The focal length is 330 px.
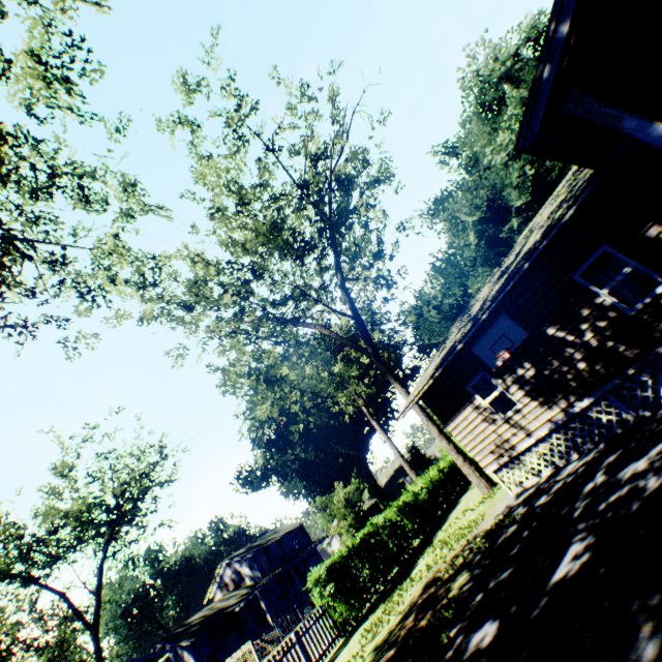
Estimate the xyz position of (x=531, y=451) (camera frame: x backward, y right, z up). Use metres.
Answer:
(-10.95, 6.62, -3.99)

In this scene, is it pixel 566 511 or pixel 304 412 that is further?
pixel 304 412

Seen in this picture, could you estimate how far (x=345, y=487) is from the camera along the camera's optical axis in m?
60.1

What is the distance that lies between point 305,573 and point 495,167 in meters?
51.7

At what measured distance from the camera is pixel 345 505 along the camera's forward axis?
817 inches

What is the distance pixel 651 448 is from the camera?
663cm

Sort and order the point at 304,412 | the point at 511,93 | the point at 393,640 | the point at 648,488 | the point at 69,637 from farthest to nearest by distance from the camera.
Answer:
1. the point at 69,637
2. the point at 304,412
3. the point at 511,93
4. the point at 393,640
5. the point at 648,488

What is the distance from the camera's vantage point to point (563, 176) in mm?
25156

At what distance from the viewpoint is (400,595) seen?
1112 cm

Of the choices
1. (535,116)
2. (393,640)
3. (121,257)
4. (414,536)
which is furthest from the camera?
(414,536)

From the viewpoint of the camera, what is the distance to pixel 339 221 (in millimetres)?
21625

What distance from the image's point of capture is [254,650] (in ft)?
78.7

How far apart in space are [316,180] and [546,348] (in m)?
15.5

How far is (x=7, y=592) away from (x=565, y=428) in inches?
2025

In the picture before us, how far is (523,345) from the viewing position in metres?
10.2

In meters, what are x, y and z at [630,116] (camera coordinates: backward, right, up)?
(-3.93, 3.56, 2.55)

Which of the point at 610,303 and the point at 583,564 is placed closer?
the point at 583,564

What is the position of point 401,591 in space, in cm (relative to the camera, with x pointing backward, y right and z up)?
(-1166, 250, -917)

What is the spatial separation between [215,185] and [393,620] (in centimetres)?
2065

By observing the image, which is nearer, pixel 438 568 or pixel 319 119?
pixel 438 568

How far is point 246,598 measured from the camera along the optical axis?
113 feet

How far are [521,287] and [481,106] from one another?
1323 inches

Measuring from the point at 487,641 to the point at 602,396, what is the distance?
7023mm
